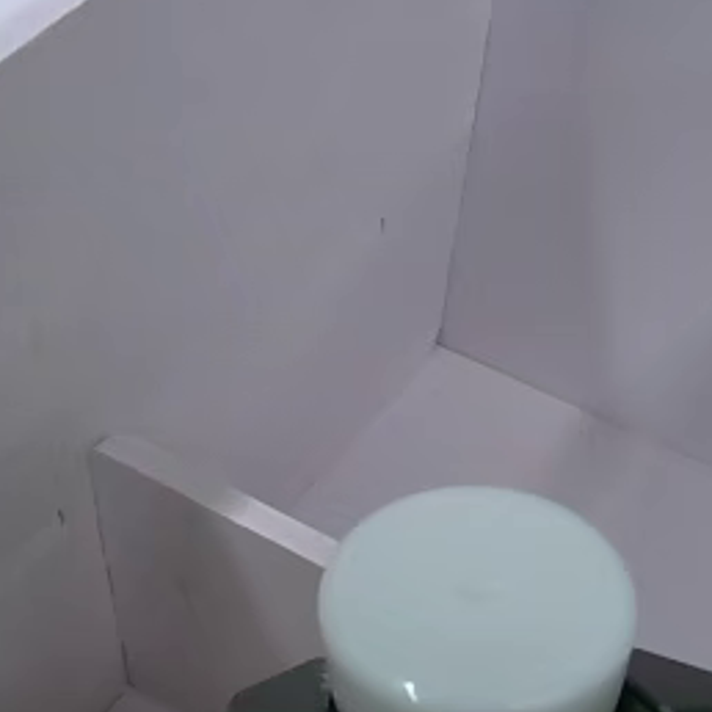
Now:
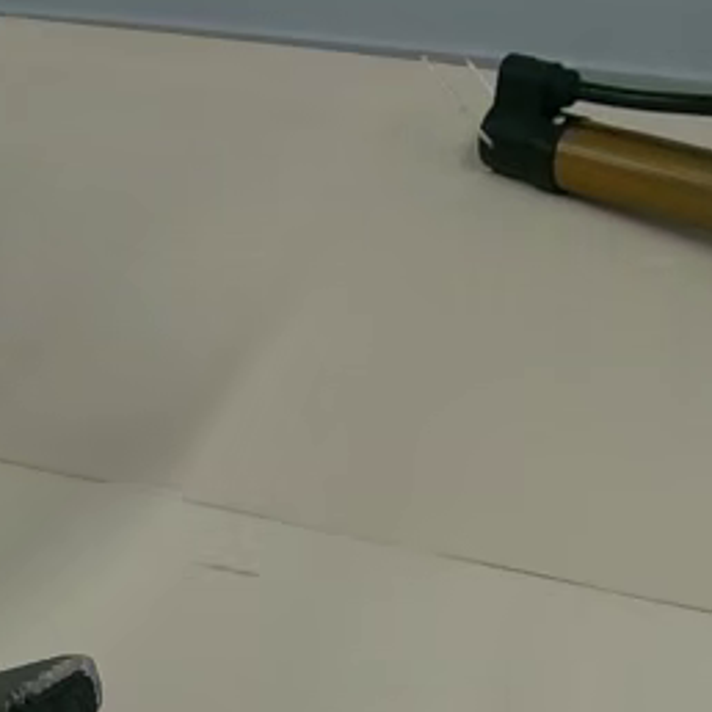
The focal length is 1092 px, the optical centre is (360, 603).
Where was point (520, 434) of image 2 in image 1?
out of view
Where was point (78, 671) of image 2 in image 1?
on the gripper
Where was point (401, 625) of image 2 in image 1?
out of view
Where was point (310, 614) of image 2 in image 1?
out of view
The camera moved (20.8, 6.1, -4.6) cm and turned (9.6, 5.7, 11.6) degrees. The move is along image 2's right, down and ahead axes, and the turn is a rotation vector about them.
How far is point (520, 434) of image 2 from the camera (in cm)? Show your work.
Same point in image 1: out of view, so can't triangulate
Depth ≈ 31.4 cm
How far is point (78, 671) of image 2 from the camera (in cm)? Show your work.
Same point in image 1: it moves with the camera, so can't triangulate
Depth ≈ 9.6 cm
